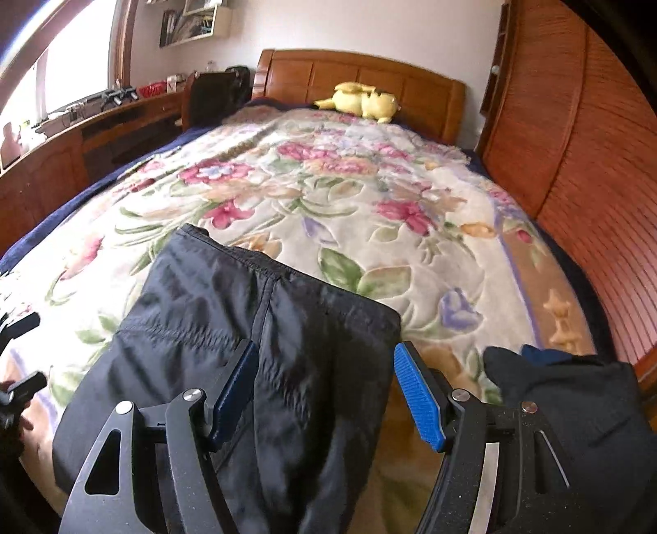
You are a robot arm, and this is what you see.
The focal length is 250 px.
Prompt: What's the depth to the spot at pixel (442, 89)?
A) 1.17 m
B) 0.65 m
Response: A

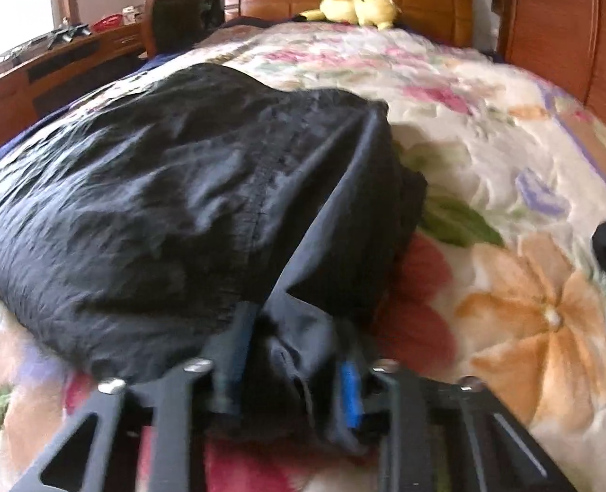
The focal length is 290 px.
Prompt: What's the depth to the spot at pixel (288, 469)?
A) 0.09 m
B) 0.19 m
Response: A

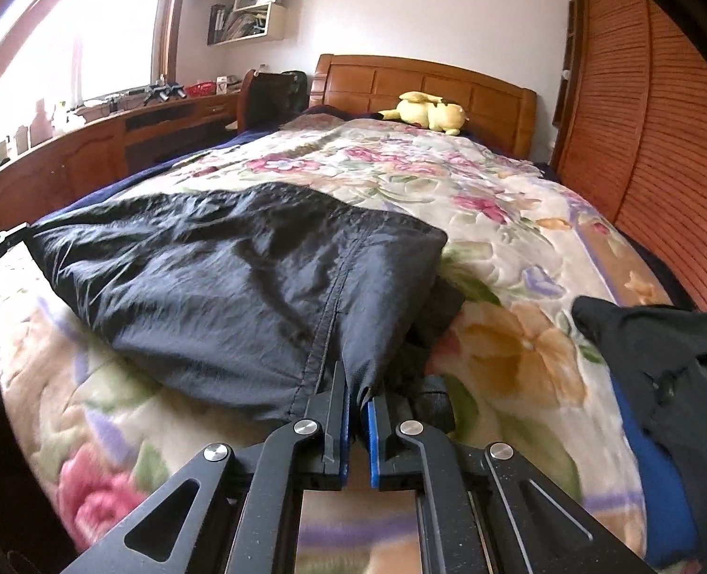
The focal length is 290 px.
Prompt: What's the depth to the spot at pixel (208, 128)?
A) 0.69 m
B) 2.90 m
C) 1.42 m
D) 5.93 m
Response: C

